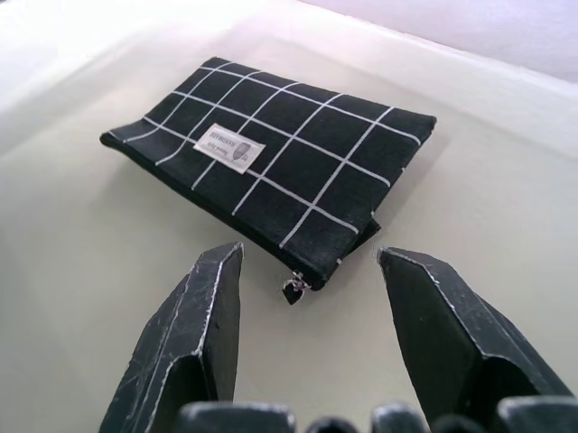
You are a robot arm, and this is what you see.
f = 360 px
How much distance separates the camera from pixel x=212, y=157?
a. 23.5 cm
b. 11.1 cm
a.
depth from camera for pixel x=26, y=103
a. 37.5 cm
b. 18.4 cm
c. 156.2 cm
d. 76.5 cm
a.
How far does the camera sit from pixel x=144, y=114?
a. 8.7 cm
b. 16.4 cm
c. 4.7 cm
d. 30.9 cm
d.
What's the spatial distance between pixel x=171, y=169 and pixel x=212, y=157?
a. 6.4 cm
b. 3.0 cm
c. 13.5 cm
b.
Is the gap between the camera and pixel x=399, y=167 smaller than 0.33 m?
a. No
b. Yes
b.
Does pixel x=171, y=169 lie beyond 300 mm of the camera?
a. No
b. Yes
a.
